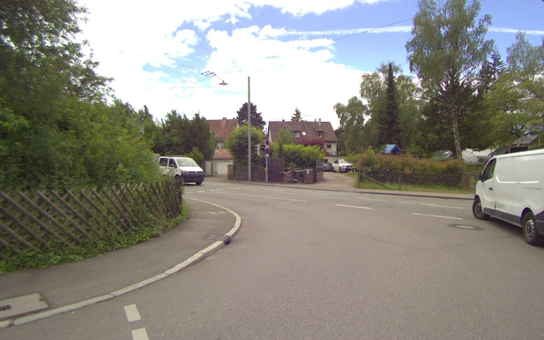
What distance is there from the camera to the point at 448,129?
2937 cm

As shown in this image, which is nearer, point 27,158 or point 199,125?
point 27,158

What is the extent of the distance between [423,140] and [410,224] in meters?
27.1

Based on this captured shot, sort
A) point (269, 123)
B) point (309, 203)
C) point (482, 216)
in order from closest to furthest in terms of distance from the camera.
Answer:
point (482, 216) → point (309, 203) → point (269, 123)

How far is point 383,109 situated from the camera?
45265mm

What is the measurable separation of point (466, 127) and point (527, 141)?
21.4 feet

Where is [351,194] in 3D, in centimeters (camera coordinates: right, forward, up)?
(403, 1613, -118)

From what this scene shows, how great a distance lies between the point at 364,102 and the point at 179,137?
27.6m

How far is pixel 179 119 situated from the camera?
115 ft

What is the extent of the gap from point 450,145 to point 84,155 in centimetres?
3112

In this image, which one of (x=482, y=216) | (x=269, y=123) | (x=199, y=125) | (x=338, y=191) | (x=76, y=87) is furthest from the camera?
(x=269, y=123)

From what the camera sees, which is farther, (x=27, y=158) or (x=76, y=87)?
(x=76, y=87)

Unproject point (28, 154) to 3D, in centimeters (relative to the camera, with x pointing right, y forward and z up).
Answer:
(-433, 576, 26)

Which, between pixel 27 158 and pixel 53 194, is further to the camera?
pixel 27 158

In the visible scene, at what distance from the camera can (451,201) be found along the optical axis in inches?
562

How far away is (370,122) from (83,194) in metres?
46.3

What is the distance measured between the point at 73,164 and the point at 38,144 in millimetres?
945

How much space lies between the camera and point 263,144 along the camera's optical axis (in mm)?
25503

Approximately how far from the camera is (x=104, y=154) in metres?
7.85

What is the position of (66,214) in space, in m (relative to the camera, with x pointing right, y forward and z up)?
(-3.39, 5.32, -0.70)

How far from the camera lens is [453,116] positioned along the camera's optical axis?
28997 millimetres

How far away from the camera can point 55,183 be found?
6301mm

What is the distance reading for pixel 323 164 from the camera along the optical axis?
49.2 metres
